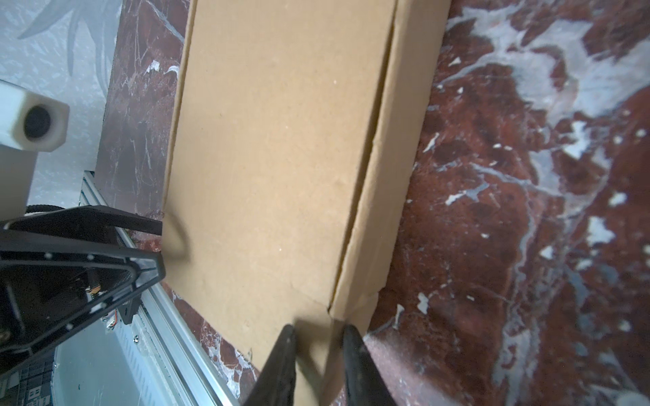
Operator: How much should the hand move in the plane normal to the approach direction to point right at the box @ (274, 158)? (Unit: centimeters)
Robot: 1.7 cm to the left, 5.9 cm up.
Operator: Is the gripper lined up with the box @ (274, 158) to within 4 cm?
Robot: Nope.
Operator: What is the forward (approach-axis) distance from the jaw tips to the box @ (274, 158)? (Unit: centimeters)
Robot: About 3.8 cm.
